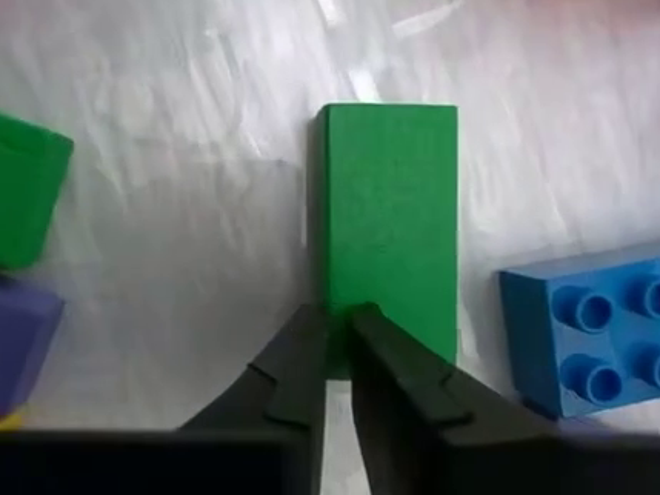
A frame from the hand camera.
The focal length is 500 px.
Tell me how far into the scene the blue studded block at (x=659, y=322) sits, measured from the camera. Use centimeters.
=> 12.3 cm
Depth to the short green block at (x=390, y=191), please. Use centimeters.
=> 10.8 cm
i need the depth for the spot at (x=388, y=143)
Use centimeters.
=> 10.7 cm
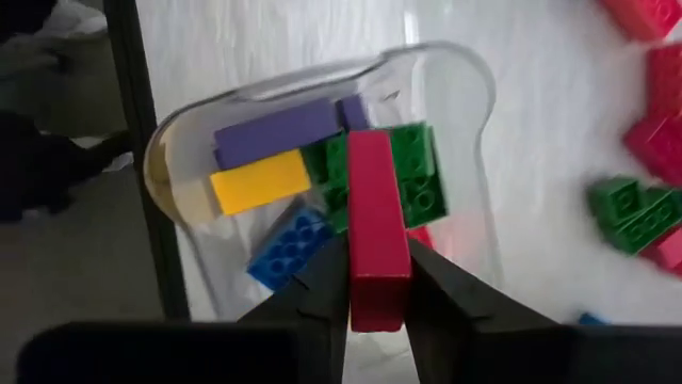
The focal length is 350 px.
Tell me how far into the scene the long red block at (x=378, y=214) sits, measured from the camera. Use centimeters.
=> 9.4 cm
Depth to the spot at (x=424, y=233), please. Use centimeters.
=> 25.5 cm
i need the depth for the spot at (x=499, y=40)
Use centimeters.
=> 28.2 cm
